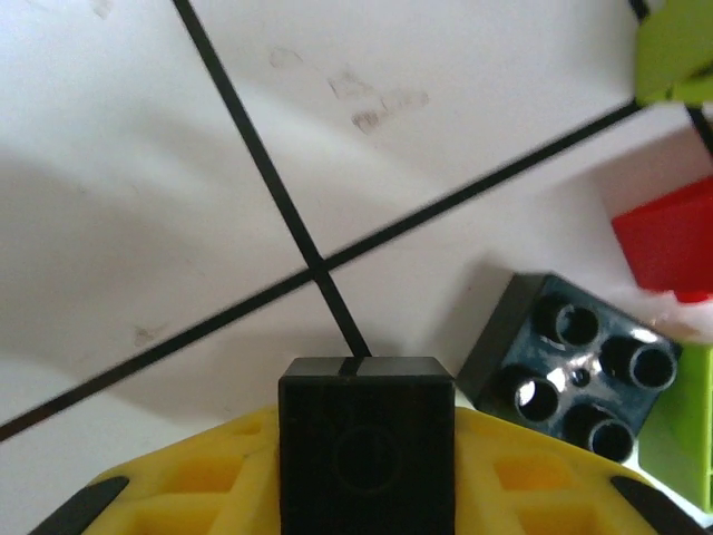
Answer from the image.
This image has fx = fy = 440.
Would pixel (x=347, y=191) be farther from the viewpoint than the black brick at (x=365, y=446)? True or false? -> true
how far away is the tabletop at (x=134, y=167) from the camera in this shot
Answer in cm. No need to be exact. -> Roughly 11 centimetres.
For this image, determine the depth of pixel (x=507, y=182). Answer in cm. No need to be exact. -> Roughly 11 centimetres.
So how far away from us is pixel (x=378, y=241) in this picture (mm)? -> Its depth is about 106 millimetres.
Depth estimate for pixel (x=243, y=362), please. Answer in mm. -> I'd say 105 millimetres.
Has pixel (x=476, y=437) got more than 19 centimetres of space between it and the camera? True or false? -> false
